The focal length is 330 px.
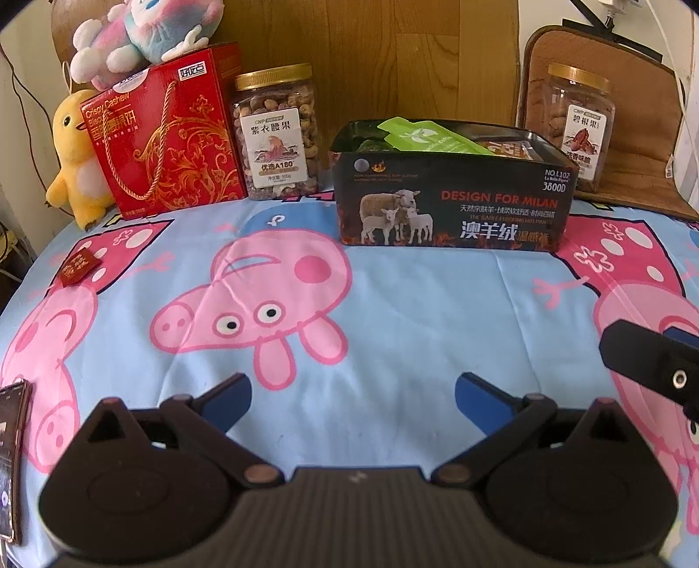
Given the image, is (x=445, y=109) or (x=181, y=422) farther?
(x=445, y=109)

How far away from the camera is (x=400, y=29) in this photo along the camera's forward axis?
1.029 ft

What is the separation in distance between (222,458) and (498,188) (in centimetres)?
23.9

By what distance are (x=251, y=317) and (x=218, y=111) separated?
236 millimetres

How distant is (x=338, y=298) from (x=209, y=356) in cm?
9.7

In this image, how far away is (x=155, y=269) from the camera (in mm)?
272

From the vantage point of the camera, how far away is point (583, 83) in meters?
0.254

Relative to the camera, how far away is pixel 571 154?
1.031ft

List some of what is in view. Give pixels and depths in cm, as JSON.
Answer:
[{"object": "pecan jar", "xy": [576, 127], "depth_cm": 28.8}, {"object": "pig-print blue cloth", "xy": [393, 306], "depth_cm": 21.9}, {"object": "red gift box", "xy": [166, 135], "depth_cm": 29.1}, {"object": "cashew jar", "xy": [276, 130], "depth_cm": 29.6}, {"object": "green packet", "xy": [432, 136], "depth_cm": 26.5}, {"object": "small red snack packet", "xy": [78, 268], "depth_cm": 28.4}]

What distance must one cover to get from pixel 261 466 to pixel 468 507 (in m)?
0.043

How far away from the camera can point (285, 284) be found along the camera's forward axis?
241mm

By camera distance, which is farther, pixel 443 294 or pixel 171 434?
pixel 443 294

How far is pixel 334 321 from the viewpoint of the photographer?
212mm

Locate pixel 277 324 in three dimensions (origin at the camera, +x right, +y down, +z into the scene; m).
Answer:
(-0.054, 0.016, 0.215)

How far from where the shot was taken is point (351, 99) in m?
0.393

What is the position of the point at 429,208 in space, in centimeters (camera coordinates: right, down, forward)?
(5.5, -7.1, 23.8)

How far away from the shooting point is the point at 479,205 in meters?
0.230

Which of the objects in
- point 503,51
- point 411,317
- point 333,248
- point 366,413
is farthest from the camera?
point 503,51
